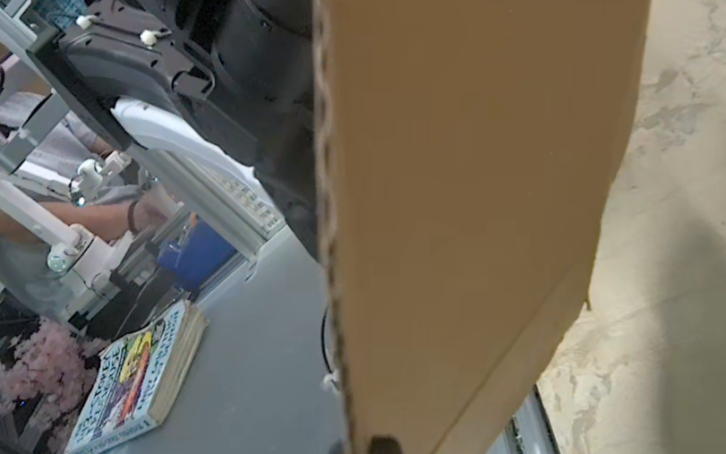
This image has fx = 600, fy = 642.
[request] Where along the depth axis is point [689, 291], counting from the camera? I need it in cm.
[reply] 30.6 cm
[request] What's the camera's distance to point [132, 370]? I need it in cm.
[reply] 78.1 cm
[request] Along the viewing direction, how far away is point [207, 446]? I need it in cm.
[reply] 57.7 cm
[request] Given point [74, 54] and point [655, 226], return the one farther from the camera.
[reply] Point [74, 54]
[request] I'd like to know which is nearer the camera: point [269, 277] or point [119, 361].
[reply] Point [269, 277]
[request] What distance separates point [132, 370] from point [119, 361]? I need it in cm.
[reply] 5.9 cm
